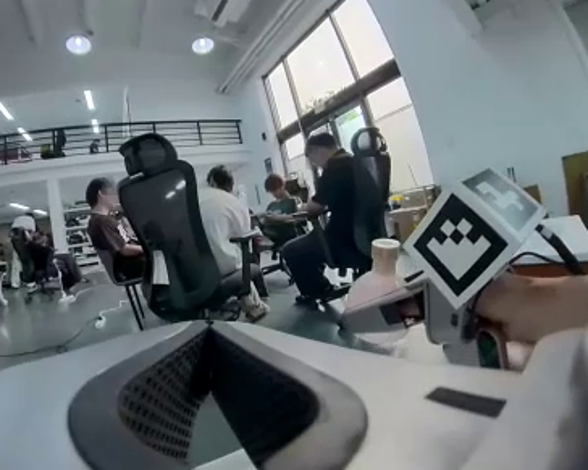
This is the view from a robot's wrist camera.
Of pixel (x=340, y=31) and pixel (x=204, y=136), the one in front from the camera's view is pixel (x=340, y=31).
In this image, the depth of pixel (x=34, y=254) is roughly 2.29 m.
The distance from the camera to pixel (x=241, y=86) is 6.58 m.
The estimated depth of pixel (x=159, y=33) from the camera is 4.36 m.
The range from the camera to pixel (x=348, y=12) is 3.90 m.
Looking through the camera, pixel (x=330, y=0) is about 3.94 m away.
